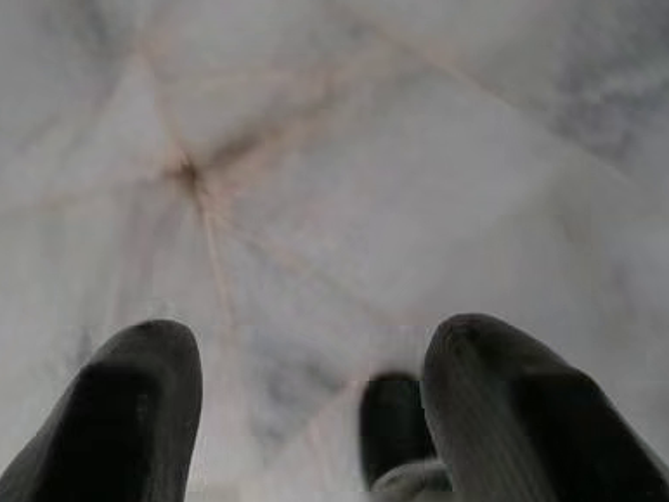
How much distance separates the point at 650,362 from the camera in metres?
0.656

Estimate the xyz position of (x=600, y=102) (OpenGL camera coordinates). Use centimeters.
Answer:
(24.5, 13.6, -68.8)

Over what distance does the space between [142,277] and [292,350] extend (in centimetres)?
17.3

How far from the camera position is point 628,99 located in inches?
27.02

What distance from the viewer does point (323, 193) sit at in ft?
2.295

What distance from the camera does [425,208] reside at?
27.15 inches

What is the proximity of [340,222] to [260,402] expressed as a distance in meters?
0.195

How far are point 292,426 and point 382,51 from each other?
38.0cm

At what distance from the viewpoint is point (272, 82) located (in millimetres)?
717

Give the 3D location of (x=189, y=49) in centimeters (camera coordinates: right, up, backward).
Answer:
(-15.2, 21.0, -73.5)

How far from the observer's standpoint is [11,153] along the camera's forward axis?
762mm

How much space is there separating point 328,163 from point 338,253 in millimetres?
90

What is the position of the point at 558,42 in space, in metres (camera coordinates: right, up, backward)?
(0.209, 0.195, -0.698)

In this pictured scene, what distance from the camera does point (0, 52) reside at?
79.1cm

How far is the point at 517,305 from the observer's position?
2.208 ft

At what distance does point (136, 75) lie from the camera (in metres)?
0.743

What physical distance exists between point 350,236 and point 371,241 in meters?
0.021

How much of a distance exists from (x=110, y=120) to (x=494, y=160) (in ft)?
1.304
